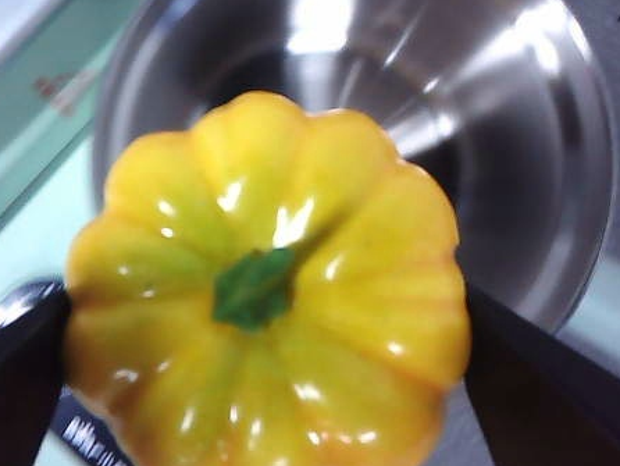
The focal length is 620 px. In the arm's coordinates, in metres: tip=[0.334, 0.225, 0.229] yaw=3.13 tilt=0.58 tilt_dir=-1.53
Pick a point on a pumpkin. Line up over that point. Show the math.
Pumpkin: pixel (273, 308)
Where the gripper would land: (266, 310)
Error right in the image: about 0.002 m
Error up in the image: about 0.000 m
Image right, in the arm's axes = (cos(yaw), sin(yaw)) = (cos(3.13), sin(3.13)) = (-1.000, 0.012)
Image up, in the arm's axes = (-sin(yaw), cos(yaw)) = (-0.012, -1.000)
Move = error right * image right + error up * image up = 0.002 * (-1.000, 0.012) + 0.000 * (-0.012, -1.000) = (-0.002, 0.000) m
New position = tip + move = (0.334, 0.225) + (-0.002, 0.000) = (0.332, 0.225) m
Length of the move = sqrt((-0.002)^2 + 0.000^2) = 0.002 m
Lined up already (within 0.02 m)? 0.002 < 0.02, so yes
